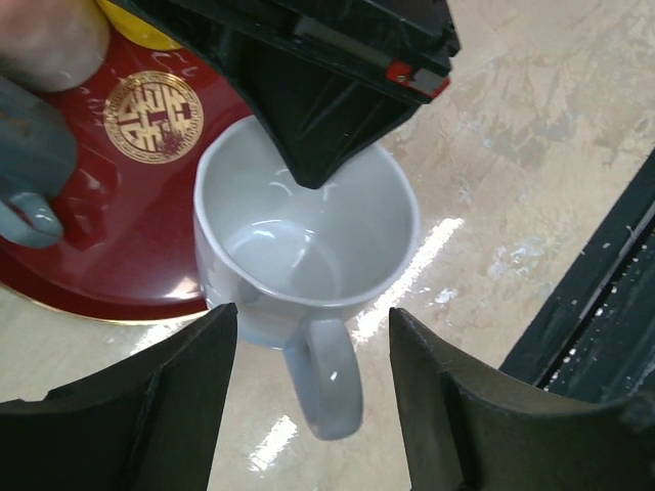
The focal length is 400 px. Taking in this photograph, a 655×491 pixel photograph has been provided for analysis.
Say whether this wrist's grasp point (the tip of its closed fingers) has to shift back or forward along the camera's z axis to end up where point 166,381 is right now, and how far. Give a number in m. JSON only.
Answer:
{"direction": "back", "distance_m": 0.065}

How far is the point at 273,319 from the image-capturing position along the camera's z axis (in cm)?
15.3

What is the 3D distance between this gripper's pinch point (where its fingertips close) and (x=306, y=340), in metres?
0.011

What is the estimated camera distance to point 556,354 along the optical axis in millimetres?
331

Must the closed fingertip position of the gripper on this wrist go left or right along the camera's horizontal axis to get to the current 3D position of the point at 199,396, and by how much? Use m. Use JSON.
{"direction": "left", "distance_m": 0.027}

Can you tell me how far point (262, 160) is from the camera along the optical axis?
179mm

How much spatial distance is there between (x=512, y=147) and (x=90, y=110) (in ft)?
1.095

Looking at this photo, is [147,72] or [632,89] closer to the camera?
[147,72]

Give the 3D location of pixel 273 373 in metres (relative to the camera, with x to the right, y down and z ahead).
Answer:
(-0.046, 0.095, 0.301)

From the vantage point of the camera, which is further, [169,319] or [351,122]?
[169,319]

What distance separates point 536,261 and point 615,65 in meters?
0.193

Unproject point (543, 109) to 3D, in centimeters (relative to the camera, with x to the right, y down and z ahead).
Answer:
(18.2, -12.0, 34.2)

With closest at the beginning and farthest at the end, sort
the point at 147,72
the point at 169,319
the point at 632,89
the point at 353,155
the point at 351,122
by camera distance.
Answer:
1. the point at 351,122
2. the point at 353,155
3. the point at 169,319
4. the point at 147,72
5. the point at 632,89

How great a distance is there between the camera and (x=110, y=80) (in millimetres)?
293

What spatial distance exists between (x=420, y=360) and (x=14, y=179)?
268 millimetres

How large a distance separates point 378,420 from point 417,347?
9.22 inches

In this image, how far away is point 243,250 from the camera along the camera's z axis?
0.200 metres

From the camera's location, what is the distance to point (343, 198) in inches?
7.64

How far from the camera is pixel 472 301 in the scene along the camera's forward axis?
1.065 ft

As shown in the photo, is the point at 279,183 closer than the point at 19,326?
Yes

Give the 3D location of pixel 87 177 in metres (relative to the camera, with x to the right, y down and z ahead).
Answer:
(-0.180, -0.052, 0.288)

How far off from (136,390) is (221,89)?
0.912ft

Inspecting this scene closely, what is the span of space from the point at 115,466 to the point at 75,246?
10.64 inches

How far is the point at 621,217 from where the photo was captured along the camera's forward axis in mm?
346

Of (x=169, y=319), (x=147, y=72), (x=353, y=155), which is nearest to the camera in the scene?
(x=353, y=155)

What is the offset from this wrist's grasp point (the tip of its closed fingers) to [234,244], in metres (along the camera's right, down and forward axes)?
(-0.041, -0.026, 0.049)

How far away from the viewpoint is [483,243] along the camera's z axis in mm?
329
